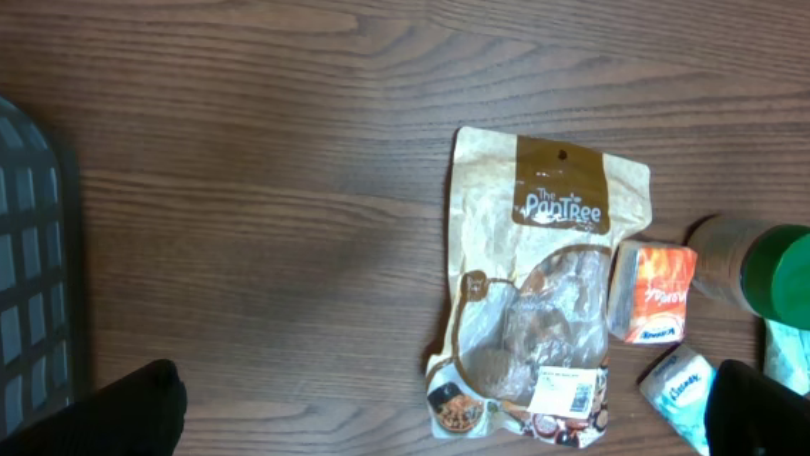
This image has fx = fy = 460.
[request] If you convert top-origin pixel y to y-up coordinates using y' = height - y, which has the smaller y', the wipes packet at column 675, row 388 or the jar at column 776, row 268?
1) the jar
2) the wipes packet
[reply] 2
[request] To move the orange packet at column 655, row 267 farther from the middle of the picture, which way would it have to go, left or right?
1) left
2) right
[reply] 2
